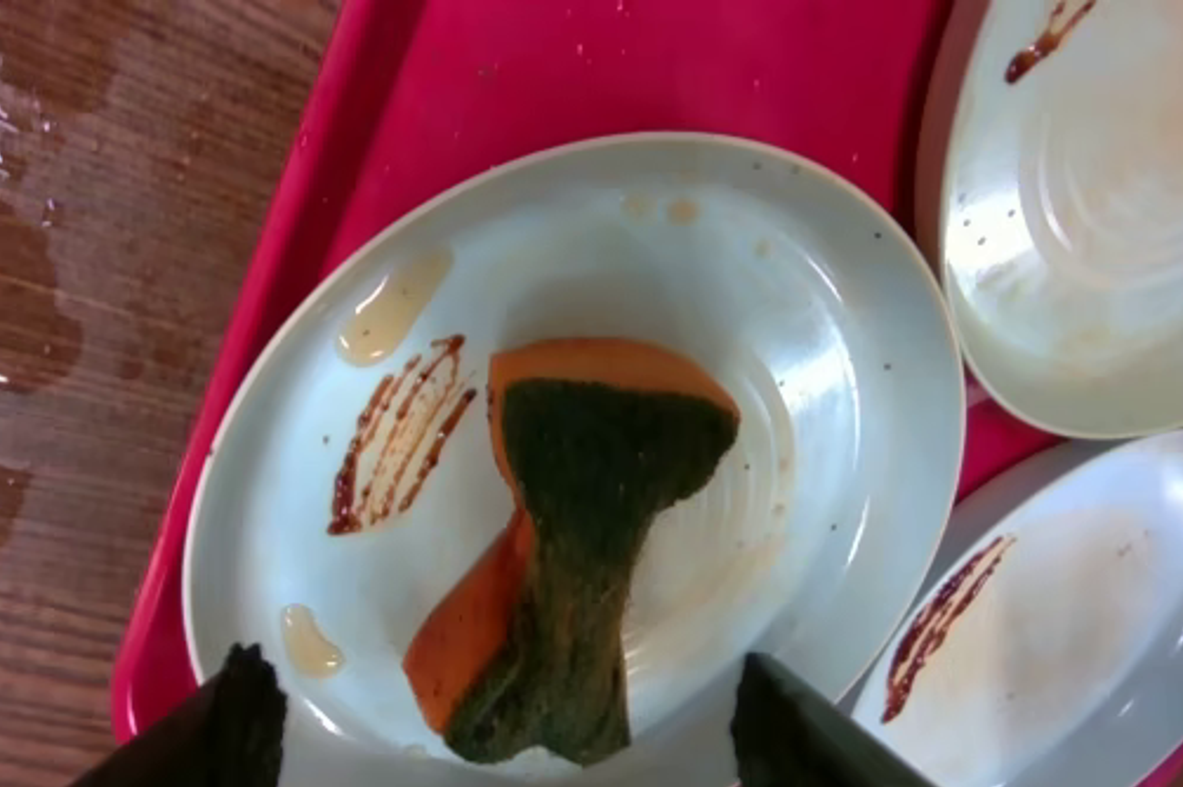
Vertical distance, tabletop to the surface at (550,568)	3.2 cm
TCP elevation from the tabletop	8.3 cm
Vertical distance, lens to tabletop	15.2 cm
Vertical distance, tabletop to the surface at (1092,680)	0.0 cm
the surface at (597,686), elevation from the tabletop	3.7 cm
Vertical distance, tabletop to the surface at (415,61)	0.0 cm
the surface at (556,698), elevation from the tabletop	3.6 cm
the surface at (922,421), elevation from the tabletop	1.7 cm
